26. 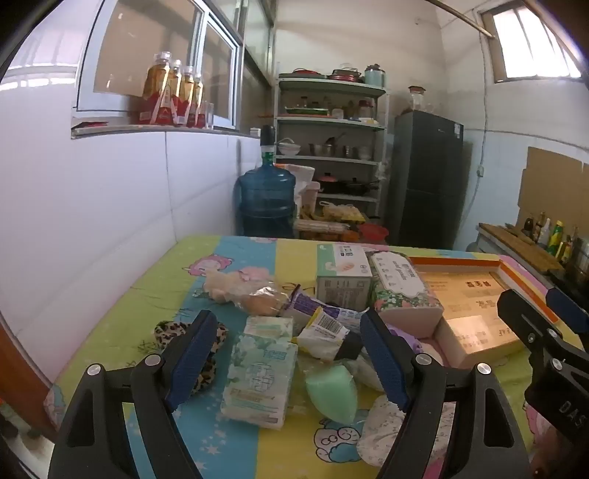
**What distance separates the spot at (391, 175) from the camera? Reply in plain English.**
From where the picture was taken, the spot at (391, 175) is about 202.9 cm away.

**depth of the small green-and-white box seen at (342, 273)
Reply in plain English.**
In this image, the depth of the small green-and-white box seen at (342, 273) is roughly 25.7 cm.

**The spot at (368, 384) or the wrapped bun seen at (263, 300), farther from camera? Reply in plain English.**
From the camera's viewpoint, the farther of the spot at (368, 384) and the wrapped bun seen at (263, 300) is the wrapped bun seen at (263, 300).

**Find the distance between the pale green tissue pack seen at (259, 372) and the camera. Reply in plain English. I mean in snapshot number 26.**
The scene depth at the pale green tissue pack seen at (259, 372) is 16.0 cm.

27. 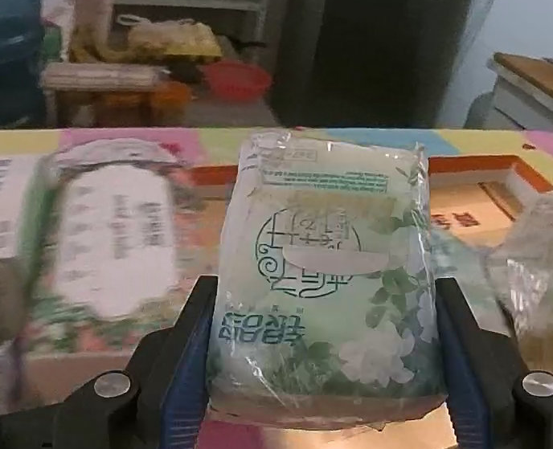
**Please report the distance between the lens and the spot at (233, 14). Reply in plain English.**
The distance from the camera to the spot at (233, 14) comes out to 197.0 cm.

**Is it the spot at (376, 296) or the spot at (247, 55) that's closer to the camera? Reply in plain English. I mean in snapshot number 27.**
Of the spot at (376, 296) and the spot at (247, 55), the one in front from the camera's view is the spot at (376, 296).

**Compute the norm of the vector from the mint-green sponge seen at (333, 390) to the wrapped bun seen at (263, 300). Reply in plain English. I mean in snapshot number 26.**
distance from the mint-green sponge seen at (333, 390) to the wrapped bun seen at (263, 300) is roughly 12.7 cm

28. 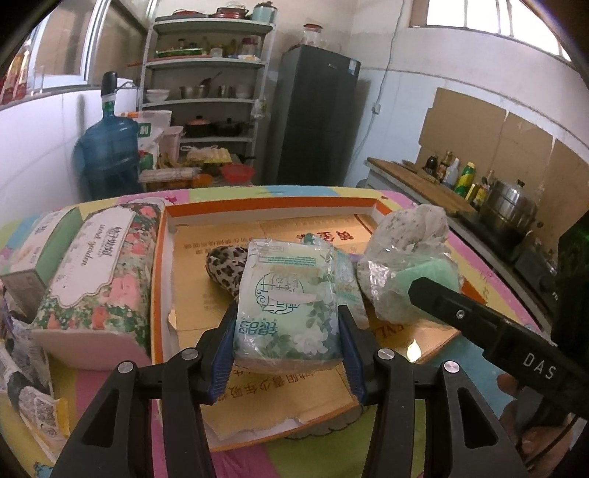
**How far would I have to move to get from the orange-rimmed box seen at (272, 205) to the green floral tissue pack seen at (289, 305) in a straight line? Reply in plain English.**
Measured point to point, the orange-rimmed box seen at (272, 205) and the green floral tissue pack seen at (289, 305) are 18.3 cm apart.

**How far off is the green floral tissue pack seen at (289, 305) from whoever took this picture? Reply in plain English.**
The green floral tissue pack seen at (289, 305) has a depth from the camera of 10.6 cm.

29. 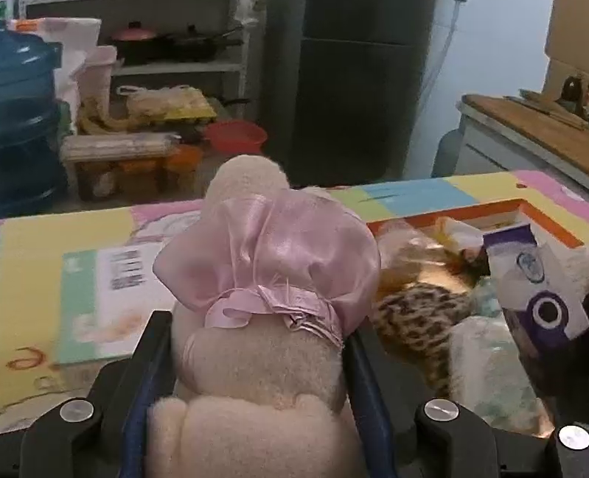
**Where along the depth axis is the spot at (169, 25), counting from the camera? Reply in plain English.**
Relative to the camera, the spot at (169, 25) sits at a depth of 194.4 cm.

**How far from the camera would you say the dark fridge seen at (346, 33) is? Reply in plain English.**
The camera is separated from the dark fridge seen at (346, 33) by 183.7 cm.

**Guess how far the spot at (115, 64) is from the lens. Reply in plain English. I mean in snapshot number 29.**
The spot at (115, 64) sits 129.7 cm from the camera.

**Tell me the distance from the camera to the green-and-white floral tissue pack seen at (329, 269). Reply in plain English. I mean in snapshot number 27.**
The distance from the camera to the green-and-white floral tissue pack seen at (329, 269) comes out to 10.7 cm.

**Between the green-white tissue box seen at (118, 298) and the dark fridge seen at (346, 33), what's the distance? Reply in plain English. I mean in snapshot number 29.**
In the real scene, the green-white tissue box seen at (118, 298) and the dark fridge seen at (346, 33) are separated by 189.2 cm, point to point.

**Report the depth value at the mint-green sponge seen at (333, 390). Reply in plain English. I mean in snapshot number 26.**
Relative to the camera, the mint-green sponge seen at (333, 390) sits at a depth of 15.3 cm.

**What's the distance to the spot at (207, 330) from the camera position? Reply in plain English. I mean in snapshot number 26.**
The camera sees the spot at (207, 330) at a depth of 9.2 cm.

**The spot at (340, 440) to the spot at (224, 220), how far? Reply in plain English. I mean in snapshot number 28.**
The spot at (224, 220) lies at a distance from the spot at (340, 440) of about 23.9 cm.

